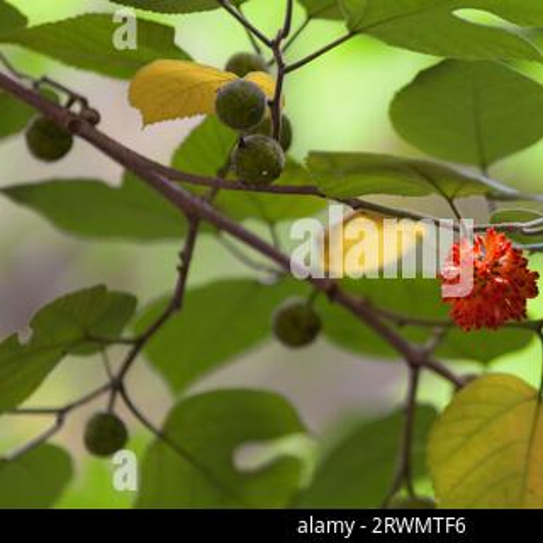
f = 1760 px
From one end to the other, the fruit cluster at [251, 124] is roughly 0.036 meters.
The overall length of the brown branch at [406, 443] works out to 0.048 meters.
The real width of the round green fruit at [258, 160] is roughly 0.014 meters.
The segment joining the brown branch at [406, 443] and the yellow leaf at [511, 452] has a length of 0.063 meters.
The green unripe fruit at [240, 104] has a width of 0.014 meters.
